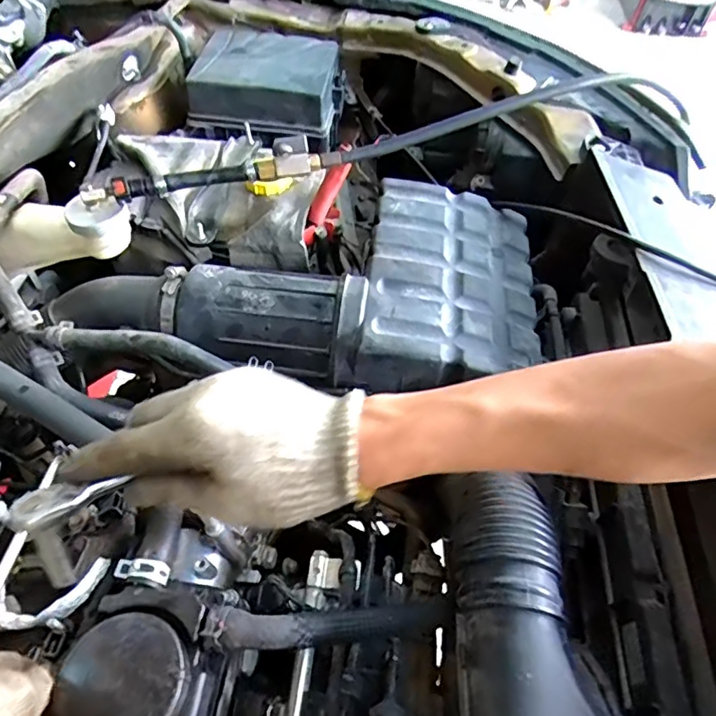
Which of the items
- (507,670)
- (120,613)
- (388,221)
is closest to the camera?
(507,670)

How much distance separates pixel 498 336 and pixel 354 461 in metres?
0.281

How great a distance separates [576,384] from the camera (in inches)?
11.70

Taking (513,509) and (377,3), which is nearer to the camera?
(513,509)

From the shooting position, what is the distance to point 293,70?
27.48 inches

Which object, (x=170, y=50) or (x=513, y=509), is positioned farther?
(x=170, y=50)

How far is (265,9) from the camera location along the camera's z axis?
78.7 cm

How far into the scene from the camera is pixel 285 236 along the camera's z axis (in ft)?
1.839

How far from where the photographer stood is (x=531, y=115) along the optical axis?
696 mm

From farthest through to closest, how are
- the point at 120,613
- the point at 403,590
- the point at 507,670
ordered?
the point at 403,590 → the point at 120,613 → the point at 507,670

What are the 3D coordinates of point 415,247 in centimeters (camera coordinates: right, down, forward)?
(5.9, -11.3, 56.2)

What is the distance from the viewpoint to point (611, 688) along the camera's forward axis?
453 millimetres

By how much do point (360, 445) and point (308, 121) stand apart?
54.6cm

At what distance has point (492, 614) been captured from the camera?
35.1 centimetres

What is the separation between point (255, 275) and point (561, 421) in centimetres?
32.8

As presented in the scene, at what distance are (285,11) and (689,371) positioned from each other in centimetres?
77.1

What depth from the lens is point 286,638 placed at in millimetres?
367

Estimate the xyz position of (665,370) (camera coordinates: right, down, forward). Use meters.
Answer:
(0.162, 0.006, 0.287)

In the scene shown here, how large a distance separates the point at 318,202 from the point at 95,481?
0.387 m

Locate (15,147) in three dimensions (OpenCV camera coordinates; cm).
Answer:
(-33.8, -20.7, 53.9)

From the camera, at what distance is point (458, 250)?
57.3 cm

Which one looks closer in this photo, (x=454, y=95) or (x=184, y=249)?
(x=184, y=249)

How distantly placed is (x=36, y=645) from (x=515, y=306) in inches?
19.14
